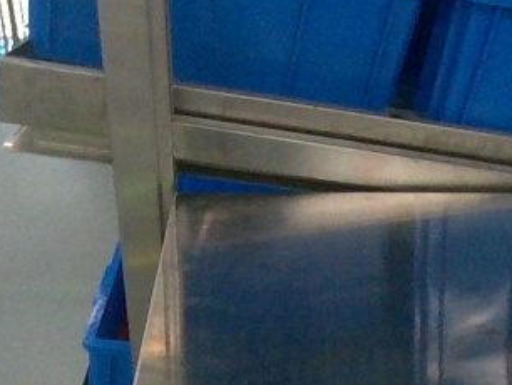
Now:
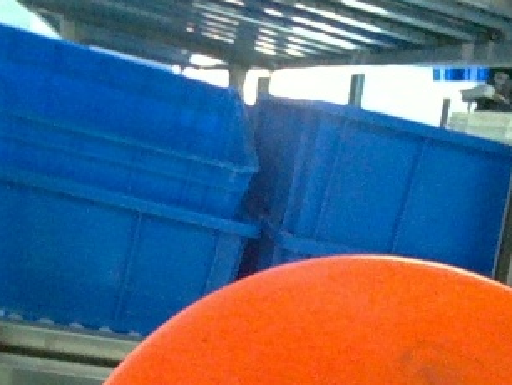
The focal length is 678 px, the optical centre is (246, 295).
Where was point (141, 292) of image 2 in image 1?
[312, 61]
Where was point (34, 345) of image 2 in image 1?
[211, 111]
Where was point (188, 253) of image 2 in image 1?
[361, 16]
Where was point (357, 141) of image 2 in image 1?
out of view
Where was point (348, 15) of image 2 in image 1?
out of view
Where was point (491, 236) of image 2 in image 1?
out of view
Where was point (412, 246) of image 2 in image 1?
out of view
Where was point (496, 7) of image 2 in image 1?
out of view
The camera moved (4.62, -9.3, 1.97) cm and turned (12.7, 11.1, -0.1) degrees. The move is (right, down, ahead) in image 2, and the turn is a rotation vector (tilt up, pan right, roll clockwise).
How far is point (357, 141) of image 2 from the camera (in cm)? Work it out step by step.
In image 1: out of view, so can't triangulate
Estimated depth ≈ 77.1 cm
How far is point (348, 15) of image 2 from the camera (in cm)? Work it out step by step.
In image 1: out of view, so can't triangulate
Estimated depth ≈ 94.6 cm
